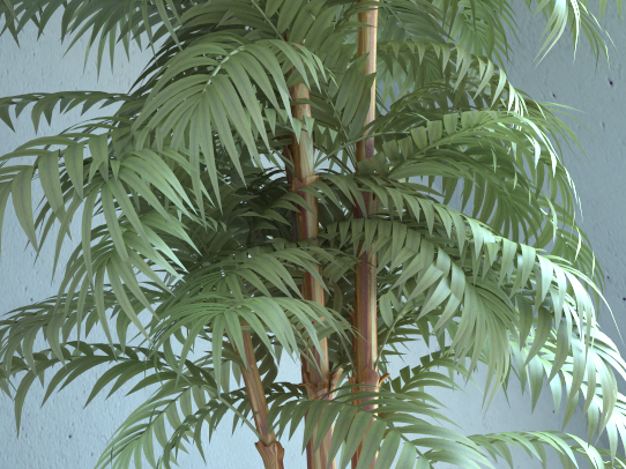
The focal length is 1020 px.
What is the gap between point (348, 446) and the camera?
1.05 metres

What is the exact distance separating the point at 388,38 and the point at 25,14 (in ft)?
1.68

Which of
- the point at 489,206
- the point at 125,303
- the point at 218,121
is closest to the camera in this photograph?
the point at 125,303

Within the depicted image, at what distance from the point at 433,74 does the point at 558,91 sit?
75 centimetres

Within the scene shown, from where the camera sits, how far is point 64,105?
129 cm

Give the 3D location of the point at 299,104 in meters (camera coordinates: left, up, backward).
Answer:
(0.01, 0.15, -1.23)

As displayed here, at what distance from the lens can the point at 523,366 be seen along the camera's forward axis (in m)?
1.07

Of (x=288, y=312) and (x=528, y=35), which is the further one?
(x=528, y=35)

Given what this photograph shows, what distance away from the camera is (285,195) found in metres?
1.24

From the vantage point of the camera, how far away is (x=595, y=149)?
227 cm

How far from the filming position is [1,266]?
2150mm

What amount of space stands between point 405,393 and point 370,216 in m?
0.24

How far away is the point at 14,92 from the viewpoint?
2.21 m

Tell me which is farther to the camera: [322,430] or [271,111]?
[271,111]

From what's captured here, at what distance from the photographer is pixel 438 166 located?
1.29 meters

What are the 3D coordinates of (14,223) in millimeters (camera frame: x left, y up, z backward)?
(611, 21, -2174)

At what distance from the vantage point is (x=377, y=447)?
1048 mm

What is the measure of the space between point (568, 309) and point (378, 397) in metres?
0.28

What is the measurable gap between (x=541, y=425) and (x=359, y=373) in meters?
1.75

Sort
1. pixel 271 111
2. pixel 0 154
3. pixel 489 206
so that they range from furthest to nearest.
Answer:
pixel 0 154
pixel 489 206
pixel 271 111

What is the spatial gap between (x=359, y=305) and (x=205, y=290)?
26 centimetres

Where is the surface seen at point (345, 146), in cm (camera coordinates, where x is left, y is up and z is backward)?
(-4, 11, -127)
